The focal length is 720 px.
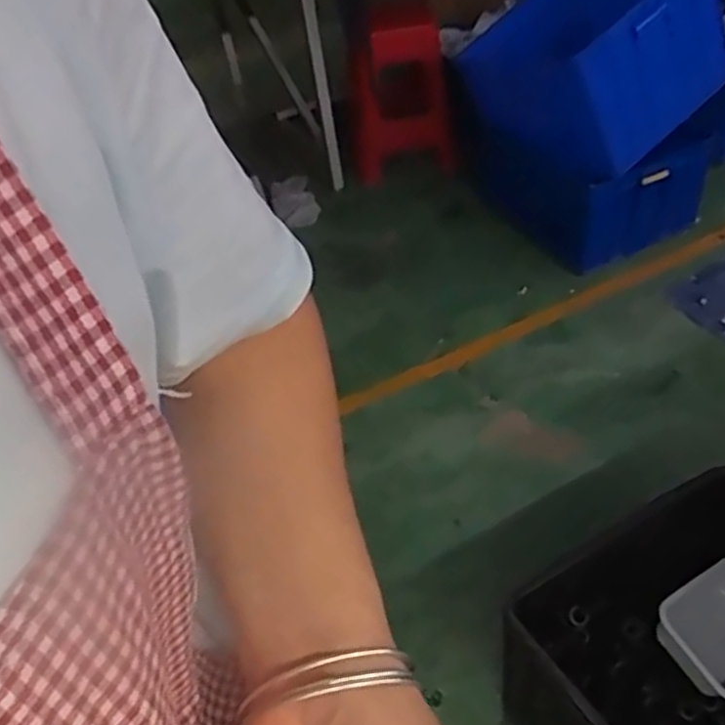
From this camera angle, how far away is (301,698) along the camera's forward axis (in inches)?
8.66

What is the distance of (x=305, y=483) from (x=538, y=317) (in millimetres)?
1842

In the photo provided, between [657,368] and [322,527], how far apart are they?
1709mm

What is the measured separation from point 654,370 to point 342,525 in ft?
5.568

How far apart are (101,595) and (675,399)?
1.781m

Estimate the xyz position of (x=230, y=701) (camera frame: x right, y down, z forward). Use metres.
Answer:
(-0.045, 0.116, 0.234)

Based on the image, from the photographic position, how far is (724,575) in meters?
1.119

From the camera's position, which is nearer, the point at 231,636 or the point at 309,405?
the point at 231,636

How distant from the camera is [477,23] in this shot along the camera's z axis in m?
2.701

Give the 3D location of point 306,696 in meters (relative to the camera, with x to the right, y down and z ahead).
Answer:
(-0.018, 0.108, 0.219)

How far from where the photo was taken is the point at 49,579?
14.1 cm

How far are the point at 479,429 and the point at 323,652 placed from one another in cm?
160.7

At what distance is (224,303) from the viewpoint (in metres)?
0.292

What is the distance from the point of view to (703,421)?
1660 mm

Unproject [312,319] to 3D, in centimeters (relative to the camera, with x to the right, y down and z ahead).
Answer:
(-2.2, -1.6, 34.6)

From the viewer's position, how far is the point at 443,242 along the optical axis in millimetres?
2374

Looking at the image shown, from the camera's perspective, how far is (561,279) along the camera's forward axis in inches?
83.78

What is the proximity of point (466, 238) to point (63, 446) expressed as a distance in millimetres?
2244

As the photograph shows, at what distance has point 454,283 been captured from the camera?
91.07 inches
